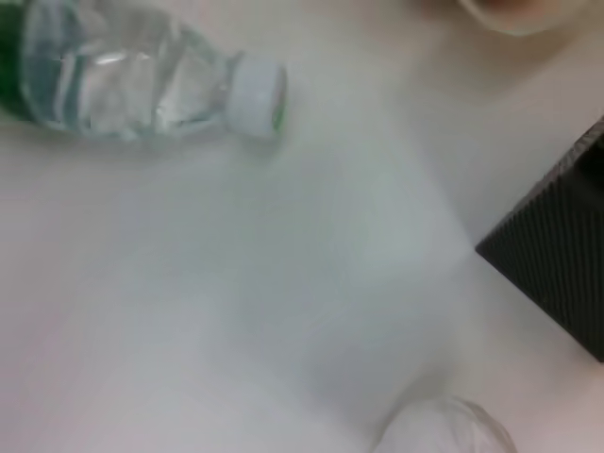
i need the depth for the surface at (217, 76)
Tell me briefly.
The camera is 0.230 metres from the surface at (217, 76).

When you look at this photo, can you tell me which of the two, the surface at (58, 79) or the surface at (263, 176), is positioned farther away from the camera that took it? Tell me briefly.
The surface at (263, 176) is further.

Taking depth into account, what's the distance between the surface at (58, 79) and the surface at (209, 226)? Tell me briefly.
Estimated: 0.085 metres.

